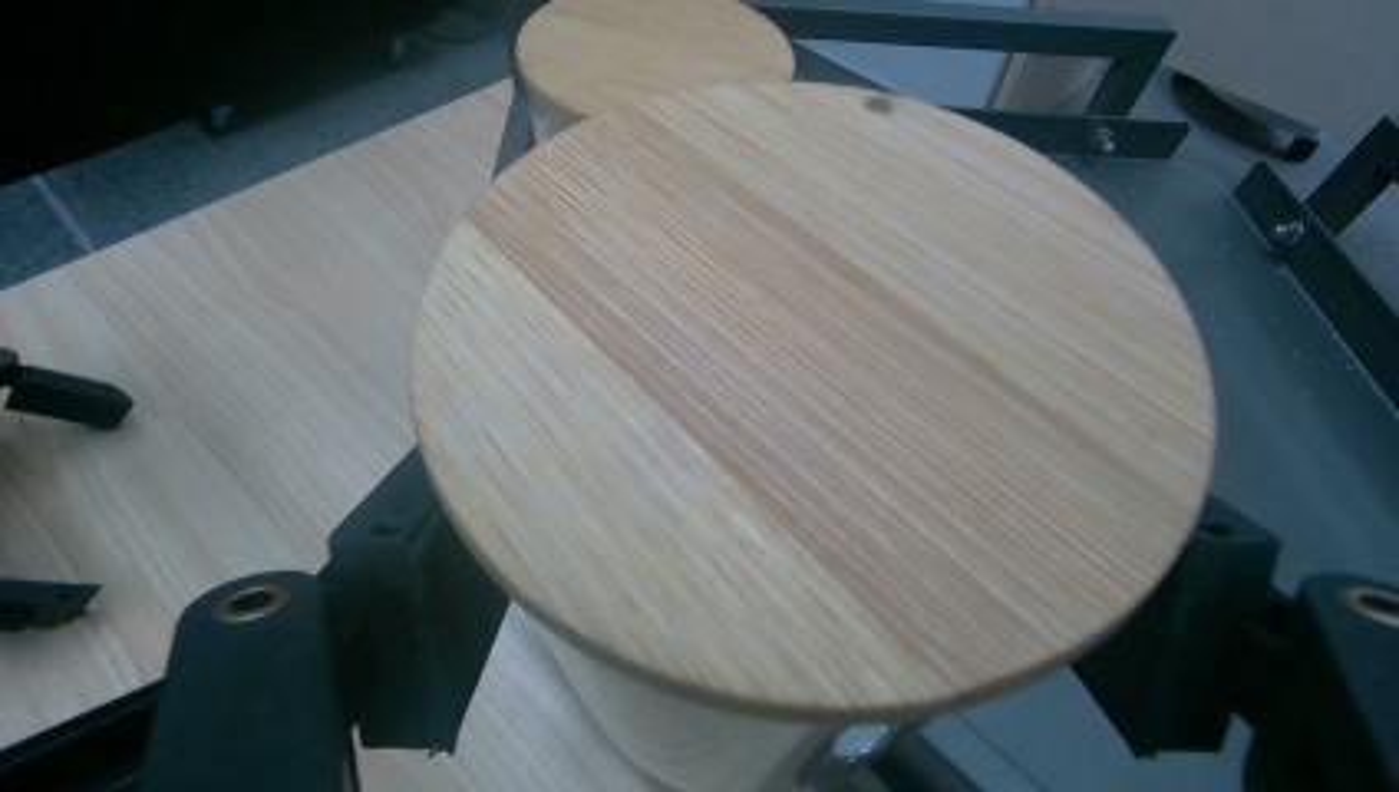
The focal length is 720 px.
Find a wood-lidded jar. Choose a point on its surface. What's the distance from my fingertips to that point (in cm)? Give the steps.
Where the fingertips would meet: at (754, 438), depth ≈ 11.2 cm
Wood-lidded jar: at (810, 387), depth ≈ 6.5 cm
Ahead = object depth - fingertip depth = 6.5 - 11.2 = -4.7 cm
Right of the fingertips ≈ 0.1 cm
Down from the fingertips ≈ -0.7 cm
Total distance = sqrt(ahead^2 + right^2 + down^2) = sqrt((-4.7)^2 + 0.1^2 + (-0.7)^2) = 4.8 cm
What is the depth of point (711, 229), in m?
0.07
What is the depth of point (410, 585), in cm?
6.7
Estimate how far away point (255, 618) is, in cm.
6.2
